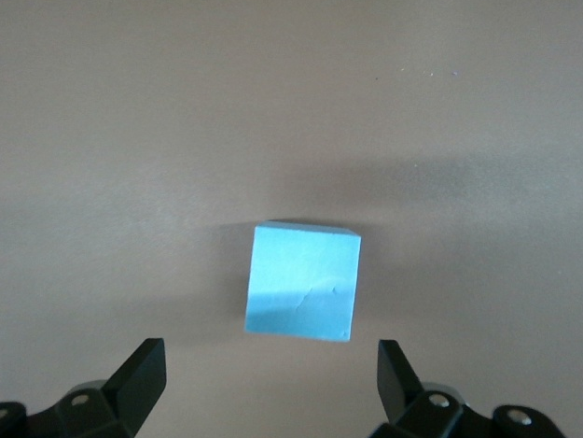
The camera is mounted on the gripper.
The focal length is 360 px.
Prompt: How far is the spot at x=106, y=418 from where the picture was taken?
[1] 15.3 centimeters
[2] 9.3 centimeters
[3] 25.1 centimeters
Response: 2

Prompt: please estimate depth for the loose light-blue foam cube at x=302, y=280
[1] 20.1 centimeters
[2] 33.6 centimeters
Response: 1

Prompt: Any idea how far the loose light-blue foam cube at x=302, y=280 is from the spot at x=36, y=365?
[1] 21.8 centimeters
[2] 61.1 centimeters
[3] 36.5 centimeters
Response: 1

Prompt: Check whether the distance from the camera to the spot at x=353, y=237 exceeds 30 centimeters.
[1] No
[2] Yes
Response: 1

